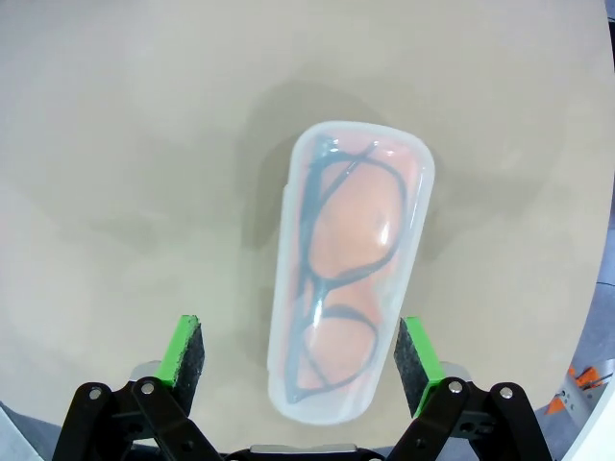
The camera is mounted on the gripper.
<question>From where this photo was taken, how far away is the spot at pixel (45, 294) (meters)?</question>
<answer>0.198 m.</answer>
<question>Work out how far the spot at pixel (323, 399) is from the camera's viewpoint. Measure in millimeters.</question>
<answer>208 mm.</answer>
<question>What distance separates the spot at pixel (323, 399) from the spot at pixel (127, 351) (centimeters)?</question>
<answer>13.8 cm.</answer>
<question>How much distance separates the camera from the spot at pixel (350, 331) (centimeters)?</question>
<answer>18.6 cm.</answer>
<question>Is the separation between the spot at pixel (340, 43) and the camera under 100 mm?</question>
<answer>No.</answer>
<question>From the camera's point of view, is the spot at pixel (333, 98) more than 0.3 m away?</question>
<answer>No.</answer>
